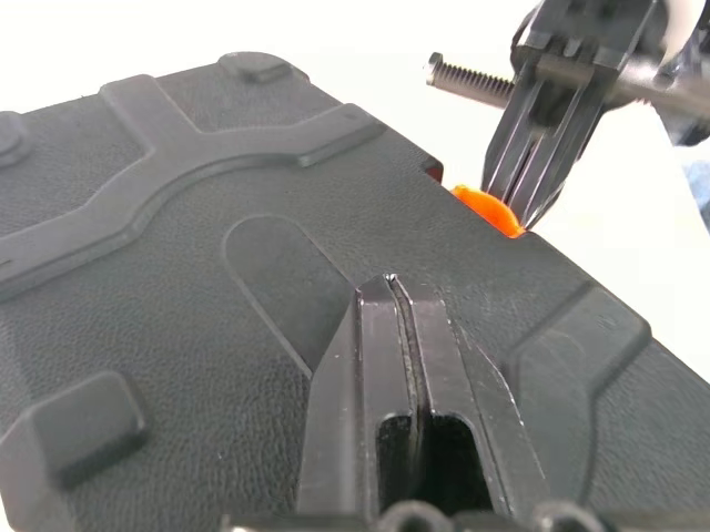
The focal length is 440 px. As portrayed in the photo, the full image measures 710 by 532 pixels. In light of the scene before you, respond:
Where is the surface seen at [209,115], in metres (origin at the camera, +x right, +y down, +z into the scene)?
(-0.053, -0.055, 0.158)

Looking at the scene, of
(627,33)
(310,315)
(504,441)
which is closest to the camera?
(504,441)

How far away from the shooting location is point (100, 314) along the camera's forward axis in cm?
10.8

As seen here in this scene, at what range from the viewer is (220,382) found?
99mm

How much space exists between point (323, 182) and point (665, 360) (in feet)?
0.361

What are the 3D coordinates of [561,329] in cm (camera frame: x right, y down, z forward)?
(5.4, 1.6, 11.5)

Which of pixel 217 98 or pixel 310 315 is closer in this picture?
pixel 310 315

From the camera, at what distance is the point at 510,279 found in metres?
0.124

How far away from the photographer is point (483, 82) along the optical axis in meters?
0.190

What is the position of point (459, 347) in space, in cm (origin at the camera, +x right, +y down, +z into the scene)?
(2.3, 1.7, 9.6)

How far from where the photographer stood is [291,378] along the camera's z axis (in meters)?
0.099

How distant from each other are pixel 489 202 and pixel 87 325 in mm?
122

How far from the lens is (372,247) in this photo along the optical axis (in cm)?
12.8

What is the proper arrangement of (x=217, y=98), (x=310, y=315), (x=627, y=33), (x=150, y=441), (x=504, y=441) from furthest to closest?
(x=217, y=98) → (x=627, y=33) → (x=310, y=315) → (x=150, y=441) → (x=504, y=441)

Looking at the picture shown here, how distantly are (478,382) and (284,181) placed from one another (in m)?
0.091

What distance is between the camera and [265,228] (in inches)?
5.08

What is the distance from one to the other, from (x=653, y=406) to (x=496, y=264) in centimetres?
5.2

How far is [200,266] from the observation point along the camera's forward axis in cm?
11.9

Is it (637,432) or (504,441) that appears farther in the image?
(637,432)

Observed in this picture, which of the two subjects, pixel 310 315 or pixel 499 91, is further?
pixel 499 91

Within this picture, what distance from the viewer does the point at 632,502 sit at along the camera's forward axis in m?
0.094

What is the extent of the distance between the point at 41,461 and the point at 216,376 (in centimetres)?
3.6

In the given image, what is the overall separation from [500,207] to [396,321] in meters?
0.067
